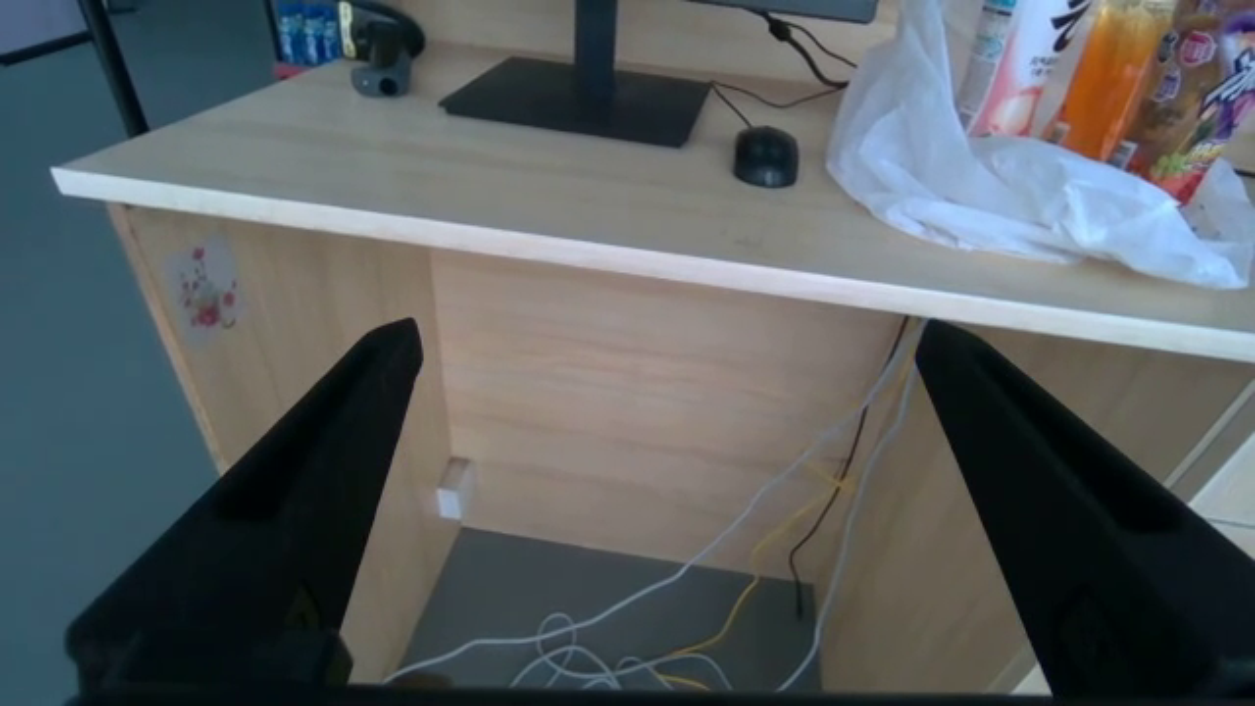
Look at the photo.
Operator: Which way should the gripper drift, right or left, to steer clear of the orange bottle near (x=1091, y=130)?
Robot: Left.
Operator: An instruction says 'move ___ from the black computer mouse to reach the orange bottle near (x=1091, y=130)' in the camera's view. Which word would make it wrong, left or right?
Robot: Left.
